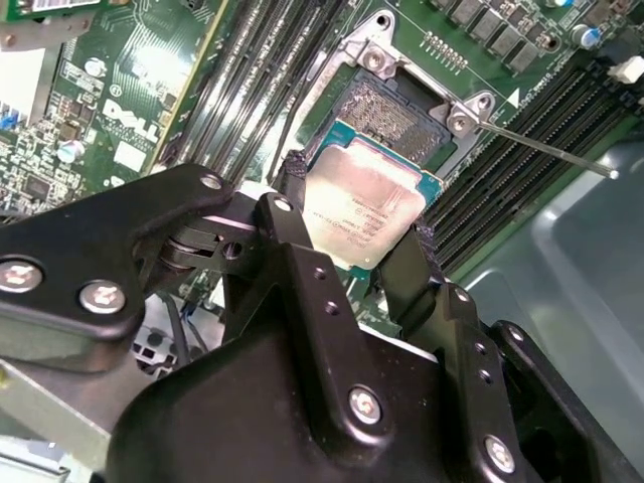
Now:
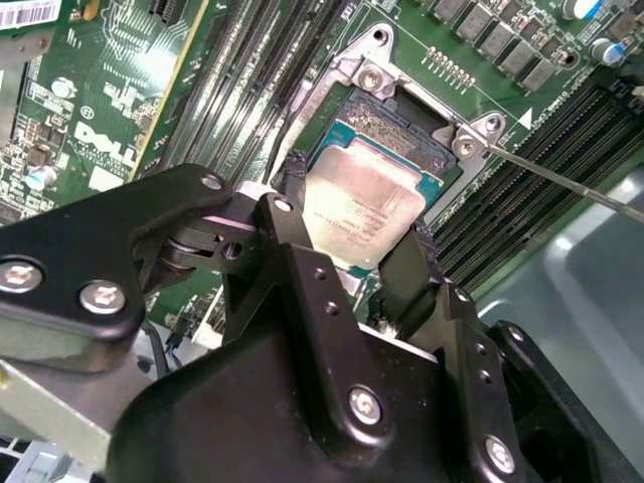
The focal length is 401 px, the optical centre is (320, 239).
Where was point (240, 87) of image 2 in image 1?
[256, 67]
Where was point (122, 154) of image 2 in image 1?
[146, 130]
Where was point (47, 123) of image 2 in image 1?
[79, 100]
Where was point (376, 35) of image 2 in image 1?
[380, 20]
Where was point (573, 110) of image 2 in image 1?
[555, 89]
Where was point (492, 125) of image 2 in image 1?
[483, 104]
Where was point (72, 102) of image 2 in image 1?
[103, 80]
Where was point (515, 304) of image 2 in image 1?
[506, 273]
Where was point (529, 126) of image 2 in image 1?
[517, 104]
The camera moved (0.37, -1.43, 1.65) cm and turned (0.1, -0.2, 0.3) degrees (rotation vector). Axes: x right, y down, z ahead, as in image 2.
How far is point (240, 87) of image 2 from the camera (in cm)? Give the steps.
In image 1: (256, 67)
Lens distortion: small
Corrected for the turn = (256, 67) rotated by (-0.1, 0.2, -0.3) degrees = (257, 68)
Shift in y = 68 - 87 = -19 px
Pixels from centre = 68 - 239 = -171 px
Depth = (focal length * move down - pixels from centre * move ahead) / shift = (401 * (-1.43) - (-171) * 1.65) / (-19) = (-573.43 - (-282.15)) / (-19) = -291.28 / (-19) = 15.3 cm
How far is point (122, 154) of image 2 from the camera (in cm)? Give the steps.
In image 1: (146, 130)
Lens distortion: small
Corrected for the turn = (146, 130) rotated by (-0.1, 0.2, -0.3) degrees = (147, 132)
Shift in x = 147 - 122 = 25 px
Pixels from centre = 147 - 320 = -173 px
Depth = (focal length * move right - pixels from centre * move ahead) / shift = (401 * 0.37 - (-173) * 1.65) / 25 = (148.37 - (-285.45)) / 25 = 433.82 / 25 = 17.4 cm
